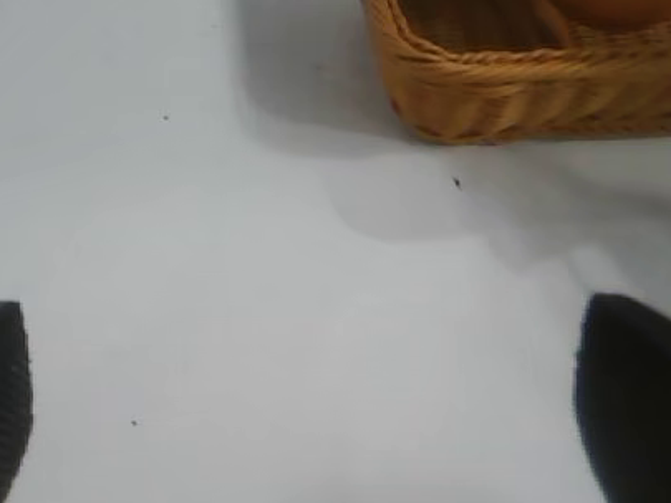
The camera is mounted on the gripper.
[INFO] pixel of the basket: (436, 86)
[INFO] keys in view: nope
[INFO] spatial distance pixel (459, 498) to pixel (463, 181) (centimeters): 16.8
